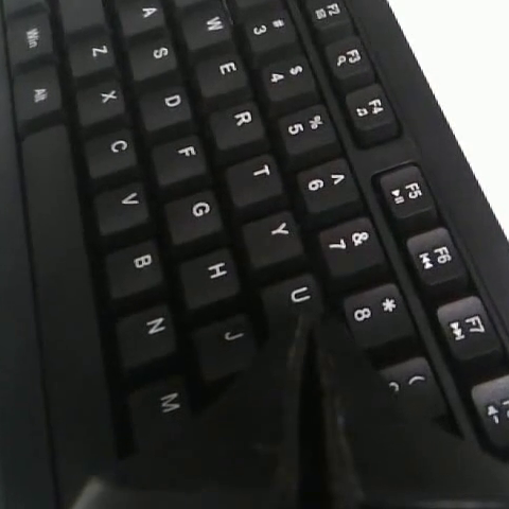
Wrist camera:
Input: how much distance between gripper fingers and the keyboard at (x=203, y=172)
Output: 6.6 centimeters.
